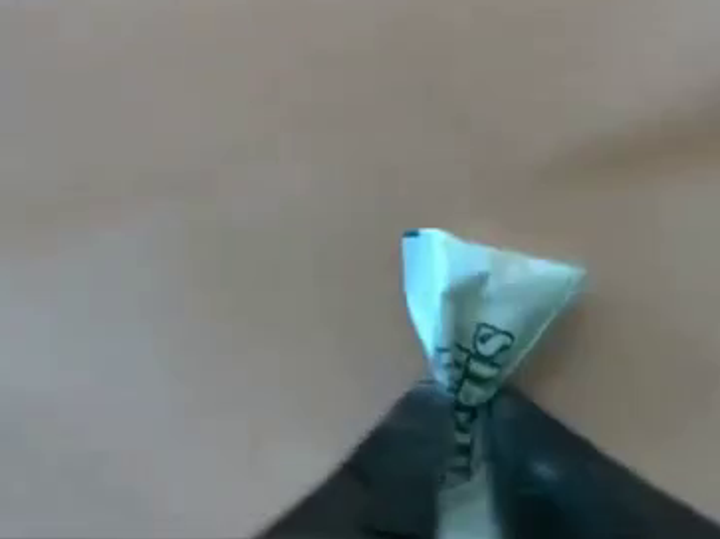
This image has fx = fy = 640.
How far is the spot at (284,242) from where the picture was taken (centimeters)? 9.7 cm
Depth to the spot at (199,302), please. Measure in centimeters. 10.2 cm
What's the distance from my viewpoint to the crumpled sweetener packet at (484,318) (centimeters)? 8.6 cm
Tell me how far it is between the crumpled sweetener packet at (484,318) and the spot at (199,302). Measure in centimeters. 4.5 cm
Quick one: depth of the spot at (643,20) (centimeters)? 8.1 cm
